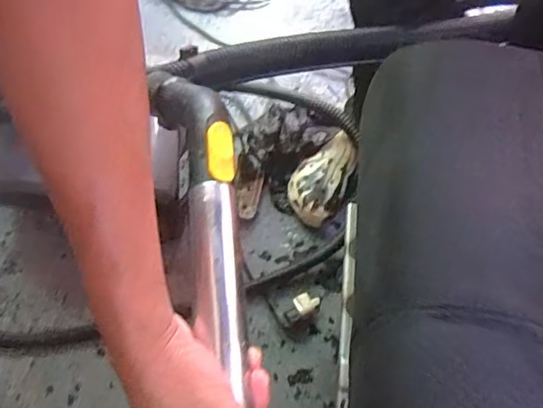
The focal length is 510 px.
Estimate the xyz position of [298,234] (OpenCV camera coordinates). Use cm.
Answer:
(4.8, 5.9, 98.1)

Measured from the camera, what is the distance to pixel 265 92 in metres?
1.110

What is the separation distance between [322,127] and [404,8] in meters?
0.347

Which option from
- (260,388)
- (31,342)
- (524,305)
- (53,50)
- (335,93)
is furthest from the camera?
(335,93)

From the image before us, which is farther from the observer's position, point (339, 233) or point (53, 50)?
point (339, 233)

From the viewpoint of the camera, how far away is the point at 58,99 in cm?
25.6

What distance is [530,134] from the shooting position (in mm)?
424

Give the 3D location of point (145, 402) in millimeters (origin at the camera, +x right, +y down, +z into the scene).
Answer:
(-72, 113, 281)

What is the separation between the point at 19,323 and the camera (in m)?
0.901

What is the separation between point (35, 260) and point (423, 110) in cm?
79.3

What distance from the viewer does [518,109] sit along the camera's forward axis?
431 mm

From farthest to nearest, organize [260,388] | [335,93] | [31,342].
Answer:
[335,93], [31,342], [260,388]

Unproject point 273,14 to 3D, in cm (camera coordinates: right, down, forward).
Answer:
(0.0, -44.2, 124.3)

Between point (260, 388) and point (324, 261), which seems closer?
point (260, 388)

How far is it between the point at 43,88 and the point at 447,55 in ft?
1.109

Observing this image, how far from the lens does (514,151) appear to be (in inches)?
16.44

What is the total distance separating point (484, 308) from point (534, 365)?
44mm

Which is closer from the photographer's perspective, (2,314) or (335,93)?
(2,314)

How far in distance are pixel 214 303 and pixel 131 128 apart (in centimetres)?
13.0

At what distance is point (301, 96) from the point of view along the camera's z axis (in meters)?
1.130

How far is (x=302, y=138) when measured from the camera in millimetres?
1031

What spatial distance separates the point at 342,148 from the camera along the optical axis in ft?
3.224

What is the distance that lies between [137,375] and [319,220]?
2.325ft
